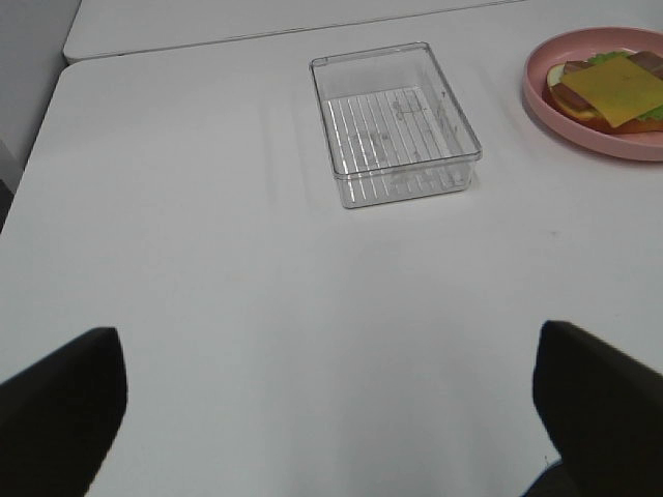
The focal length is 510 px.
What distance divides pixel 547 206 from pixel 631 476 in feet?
1.36

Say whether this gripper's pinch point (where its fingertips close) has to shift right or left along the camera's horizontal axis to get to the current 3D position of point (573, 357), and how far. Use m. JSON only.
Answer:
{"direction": "right", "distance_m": 0.049}

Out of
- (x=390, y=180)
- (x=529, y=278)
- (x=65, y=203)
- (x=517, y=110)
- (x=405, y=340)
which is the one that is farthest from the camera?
(x=517, y=110)

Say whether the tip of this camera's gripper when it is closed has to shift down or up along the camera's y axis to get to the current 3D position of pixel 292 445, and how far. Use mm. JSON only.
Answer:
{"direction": "down", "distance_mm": 117}

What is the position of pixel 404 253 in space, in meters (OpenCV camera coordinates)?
(0.065, 0.024, 0.446)

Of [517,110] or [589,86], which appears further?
[517,110]

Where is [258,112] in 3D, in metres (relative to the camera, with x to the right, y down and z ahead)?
(-0.082, -0.131, 0.591)

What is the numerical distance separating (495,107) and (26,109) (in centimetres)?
53.0

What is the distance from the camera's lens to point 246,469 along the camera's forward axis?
34.0 cm

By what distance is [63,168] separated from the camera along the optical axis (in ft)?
1.80

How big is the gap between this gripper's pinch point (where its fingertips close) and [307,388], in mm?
267

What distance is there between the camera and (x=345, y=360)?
1.262 ft

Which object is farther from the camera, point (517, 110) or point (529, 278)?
point (517, 110)

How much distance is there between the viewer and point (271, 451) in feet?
1.14

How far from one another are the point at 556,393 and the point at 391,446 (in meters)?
0.26

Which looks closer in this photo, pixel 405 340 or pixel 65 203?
pixel 405 340

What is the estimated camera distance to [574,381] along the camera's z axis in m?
0.10

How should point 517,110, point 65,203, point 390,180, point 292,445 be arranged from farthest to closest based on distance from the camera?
point 517,110
point 65,203
point 390,180
point 292,445

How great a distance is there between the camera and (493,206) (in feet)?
1.56

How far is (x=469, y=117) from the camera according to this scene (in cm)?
55.9

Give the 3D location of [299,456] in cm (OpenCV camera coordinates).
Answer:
(-2.0, 15.3, 34.3)

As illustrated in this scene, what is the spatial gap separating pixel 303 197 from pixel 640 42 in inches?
16.86

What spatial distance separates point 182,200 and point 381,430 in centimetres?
29.1

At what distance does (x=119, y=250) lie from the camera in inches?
18.55

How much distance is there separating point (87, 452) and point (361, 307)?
0.32 meters

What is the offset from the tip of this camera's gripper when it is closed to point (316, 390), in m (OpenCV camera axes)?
(-0.009, 0.088, 0.251)

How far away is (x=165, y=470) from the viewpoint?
343 mm
